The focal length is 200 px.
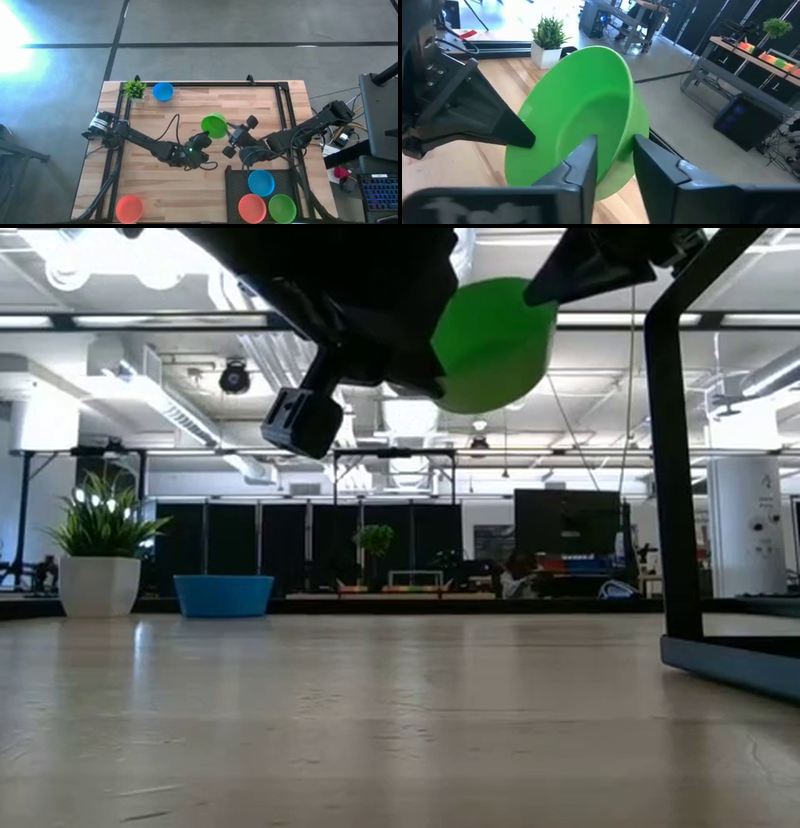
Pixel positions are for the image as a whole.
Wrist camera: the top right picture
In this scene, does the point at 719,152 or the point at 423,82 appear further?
the point at 719,152

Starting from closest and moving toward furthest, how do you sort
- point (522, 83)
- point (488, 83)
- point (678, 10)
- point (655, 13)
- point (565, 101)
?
point (488, 83)
point (565, 101)
point (522, 83)
point (655, 13)
point (678, 10)

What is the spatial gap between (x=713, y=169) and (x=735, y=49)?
153.6 centimetres

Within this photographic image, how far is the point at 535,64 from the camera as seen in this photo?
2.025ft

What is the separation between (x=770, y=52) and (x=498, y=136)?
3271 mm

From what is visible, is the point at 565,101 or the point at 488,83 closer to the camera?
the point at 488,83

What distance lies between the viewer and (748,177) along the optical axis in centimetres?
202.3

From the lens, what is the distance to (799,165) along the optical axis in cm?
236.3

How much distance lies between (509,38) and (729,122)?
254.4 cm

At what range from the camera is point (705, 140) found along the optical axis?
2.270m

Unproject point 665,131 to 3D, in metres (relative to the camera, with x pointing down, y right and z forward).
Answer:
(0.221, 0.700, 2.161)

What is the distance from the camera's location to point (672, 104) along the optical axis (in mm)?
2664

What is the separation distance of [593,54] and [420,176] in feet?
1.015

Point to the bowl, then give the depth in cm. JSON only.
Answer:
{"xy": [582, 118], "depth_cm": 18.5}

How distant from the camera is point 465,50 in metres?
0.509

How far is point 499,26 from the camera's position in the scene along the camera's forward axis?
2809mm

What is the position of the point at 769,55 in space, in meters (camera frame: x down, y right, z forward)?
(-0.675, 2.071, 2.442)

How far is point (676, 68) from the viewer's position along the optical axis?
3.807 m
